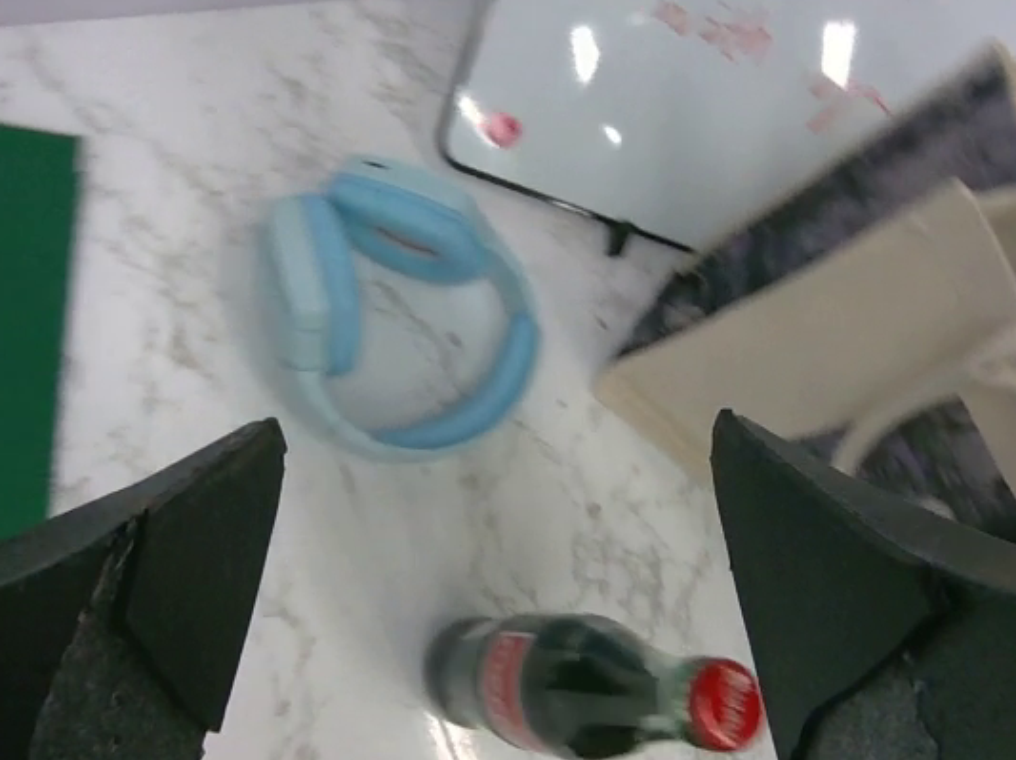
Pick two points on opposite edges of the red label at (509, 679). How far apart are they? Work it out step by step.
Actual span ≈ 5.0 cm
Edges: (504, 633), (517, 746)
Span in the image = √((517 − 504)² + (746 − 633)²) = 114 px
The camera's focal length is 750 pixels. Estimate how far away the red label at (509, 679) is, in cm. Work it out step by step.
Depth = focal length × actual span ÷ span in the image = 750 × 5.0 ÷ 114 = 32.9 cm
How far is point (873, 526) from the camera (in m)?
0.088
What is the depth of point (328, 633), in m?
0.459
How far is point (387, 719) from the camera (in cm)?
45.3
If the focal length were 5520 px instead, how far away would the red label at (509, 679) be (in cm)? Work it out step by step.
Depth = focal length × actual span ÷ span in the image = 5520 × 5.0 ÷ 114 = 242.1 cm
